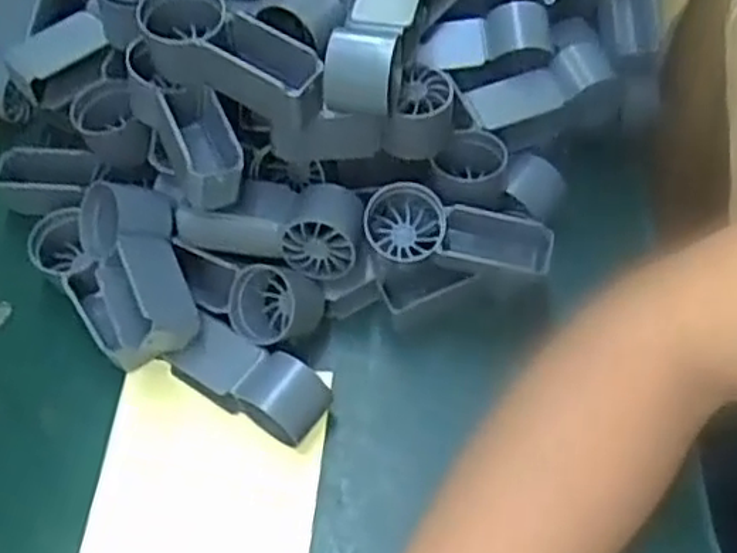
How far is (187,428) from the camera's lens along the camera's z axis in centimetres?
44.5

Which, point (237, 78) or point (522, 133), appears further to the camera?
point (522, 133)

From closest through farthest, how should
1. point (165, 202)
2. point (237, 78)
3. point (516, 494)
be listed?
1. point (516, 494)
2. point (237, 78)
3. point (165, 202)

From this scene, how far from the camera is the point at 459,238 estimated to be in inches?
17.71

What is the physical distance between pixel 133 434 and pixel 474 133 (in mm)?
234

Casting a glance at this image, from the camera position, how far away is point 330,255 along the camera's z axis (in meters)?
0.431

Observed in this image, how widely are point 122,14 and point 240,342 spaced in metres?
0.183

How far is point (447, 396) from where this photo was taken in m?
0.480

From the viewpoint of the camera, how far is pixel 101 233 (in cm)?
44.1

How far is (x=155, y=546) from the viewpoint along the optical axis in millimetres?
413

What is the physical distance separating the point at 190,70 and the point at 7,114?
0.177 m

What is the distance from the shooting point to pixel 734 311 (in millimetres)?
356

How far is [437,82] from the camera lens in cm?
42.7

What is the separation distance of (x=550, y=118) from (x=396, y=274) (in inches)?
4.81

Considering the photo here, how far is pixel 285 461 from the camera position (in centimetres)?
43.0

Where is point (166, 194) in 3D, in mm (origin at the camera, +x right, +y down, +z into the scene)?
(-107, -44, 468)

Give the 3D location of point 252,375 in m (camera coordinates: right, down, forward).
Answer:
(-0.056, 0.048, 0.425)

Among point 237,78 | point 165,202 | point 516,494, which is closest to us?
point 516,494

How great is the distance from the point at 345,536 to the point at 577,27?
0.346 meters

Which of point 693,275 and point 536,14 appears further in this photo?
point 536,14

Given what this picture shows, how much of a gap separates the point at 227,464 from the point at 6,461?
0.382 ft

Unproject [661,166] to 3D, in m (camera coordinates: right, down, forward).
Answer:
(0.200, -0.075, 0.572)
